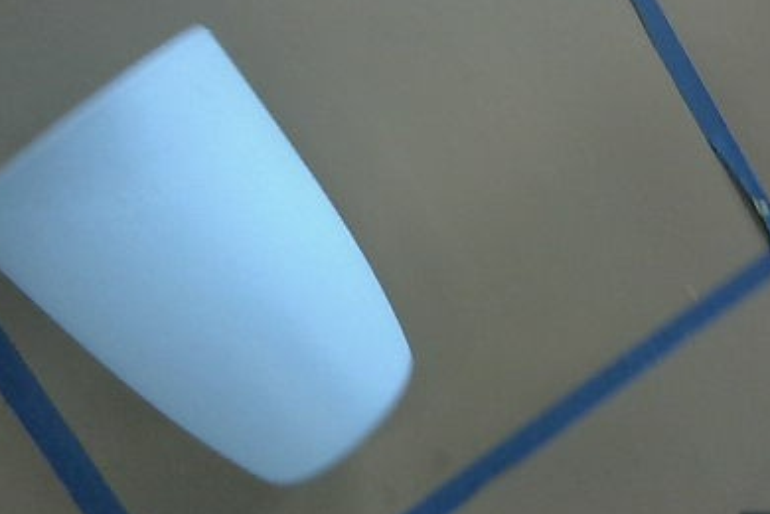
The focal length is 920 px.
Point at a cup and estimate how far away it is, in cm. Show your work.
Location: (162, 220)
Endpoints: (72, 113), (332, 461)
Size in pixels = √((332 − 72)² + (461 − 113)²) = 434 px
True size ≈ 10.5 cm
Depth = focal length × true size / size in pixels = 920 × 10.5 / 434 = 22.3 cm
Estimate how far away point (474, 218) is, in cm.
30.1
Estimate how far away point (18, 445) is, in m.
0.26
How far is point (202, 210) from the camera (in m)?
0.21
